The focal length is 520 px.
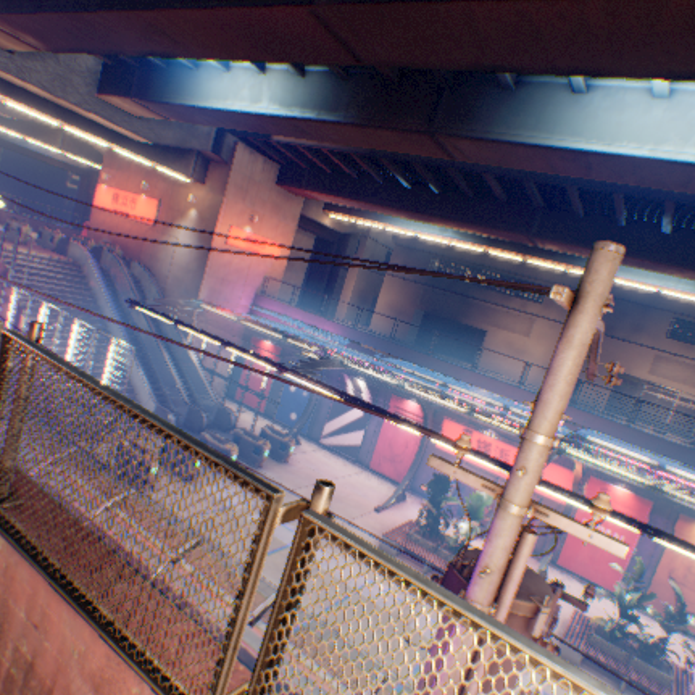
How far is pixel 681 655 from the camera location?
1805cm

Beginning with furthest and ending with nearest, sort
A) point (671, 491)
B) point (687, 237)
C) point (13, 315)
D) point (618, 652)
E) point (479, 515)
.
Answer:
1. point (13, 315)
2. point (687, 237)
3. point (479, 515)
4. point (618, 652)
5. point (671, 491)

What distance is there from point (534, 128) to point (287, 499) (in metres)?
16.4

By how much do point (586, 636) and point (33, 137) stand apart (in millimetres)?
41642

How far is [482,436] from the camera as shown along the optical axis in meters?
24.6

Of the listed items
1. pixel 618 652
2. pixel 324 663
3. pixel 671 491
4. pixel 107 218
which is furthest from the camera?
pixel 107 218

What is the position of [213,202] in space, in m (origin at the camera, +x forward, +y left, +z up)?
(30.11, 7.52, 8.14)

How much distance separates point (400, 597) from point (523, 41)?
51.2 ft

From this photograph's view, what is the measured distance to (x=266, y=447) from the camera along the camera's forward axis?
23.8 metres

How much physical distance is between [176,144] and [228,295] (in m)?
8.81

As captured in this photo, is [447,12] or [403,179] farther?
[403,179]

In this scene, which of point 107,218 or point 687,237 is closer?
point 687,237

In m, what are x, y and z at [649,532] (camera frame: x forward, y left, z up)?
(9.23, -5.63, -3.47)

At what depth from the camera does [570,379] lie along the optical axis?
3515 mm

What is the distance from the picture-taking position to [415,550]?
1895 cm

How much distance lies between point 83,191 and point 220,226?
133 ft

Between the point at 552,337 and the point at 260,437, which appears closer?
the point at 260,437

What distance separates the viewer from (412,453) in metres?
26.7

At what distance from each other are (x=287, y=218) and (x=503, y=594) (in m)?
32.3

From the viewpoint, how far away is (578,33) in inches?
315

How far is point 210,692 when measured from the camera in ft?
7.27

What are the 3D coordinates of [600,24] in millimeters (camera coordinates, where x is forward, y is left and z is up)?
(7639, -3691, 4654)

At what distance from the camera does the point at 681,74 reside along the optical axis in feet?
26.7
